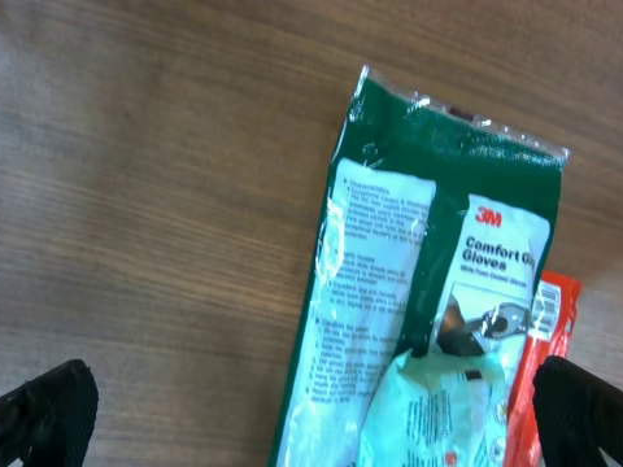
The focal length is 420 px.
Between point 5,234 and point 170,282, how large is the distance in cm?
6.9

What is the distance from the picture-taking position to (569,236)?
0.817 ft

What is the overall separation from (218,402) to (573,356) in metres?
0.211

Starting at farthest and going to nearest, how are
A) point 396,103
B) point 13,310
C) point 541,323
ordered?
point 541,323 → point 396,103 → point 13,310

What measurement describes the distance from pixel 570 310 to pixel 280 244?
0.176 meters

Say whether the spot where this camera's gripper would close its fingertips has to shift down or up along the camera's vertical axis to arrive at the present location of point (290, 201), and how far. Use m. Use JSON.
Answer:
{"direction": "up", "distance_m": 0.050}

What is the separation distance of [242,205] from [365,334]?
85mm

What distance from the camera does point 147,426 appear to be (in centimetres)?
19.3

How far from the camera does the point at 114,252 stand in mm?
188

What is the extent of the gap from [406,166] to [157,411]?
16.6 centimetres

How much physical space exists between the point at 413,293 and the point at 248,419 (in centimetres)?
10.1

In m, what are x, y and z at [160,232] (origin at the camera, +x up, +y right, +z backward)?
(0.000, -0.068, -0.192)

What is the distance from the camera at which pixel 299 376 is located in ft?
0.634

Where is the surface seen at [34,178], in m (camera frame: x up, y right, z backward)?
(0.023, -0.117, -0.179)

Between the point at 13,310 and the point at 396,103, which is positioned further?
the point at 396,103

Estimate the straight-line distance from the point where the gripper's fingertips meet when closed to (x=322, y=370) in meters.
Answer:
0.103

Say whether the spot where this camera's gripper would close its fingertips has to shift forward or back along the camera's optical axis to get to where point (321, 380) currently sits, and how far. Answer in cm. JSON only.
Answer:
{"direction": "forward", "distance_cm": 9.9}

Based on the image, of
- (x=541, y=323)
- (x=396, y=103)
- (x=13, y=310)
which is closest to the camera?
(x=13, y=310)

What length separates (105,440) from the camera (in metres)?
0.189

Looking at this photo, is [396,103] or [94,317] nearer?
[94,317]

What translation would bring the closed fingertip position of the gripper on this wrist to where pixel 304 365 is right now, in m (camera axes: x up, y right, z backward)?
(-0.027, -0.004, -0.098)

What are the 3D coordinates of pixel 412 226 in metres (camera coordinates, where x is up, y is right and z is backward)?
(0.004, 0.050, -0.207)

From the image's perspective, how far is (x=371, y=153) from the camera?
0.205m

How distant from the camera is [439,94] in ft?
0.741

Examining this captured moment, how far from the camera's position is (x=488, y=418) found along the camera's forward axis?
19.5 centimetres

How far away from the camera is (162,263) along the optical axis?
19.3 centimetres

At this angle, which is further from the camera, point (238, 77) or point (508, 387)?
point (508, 387)
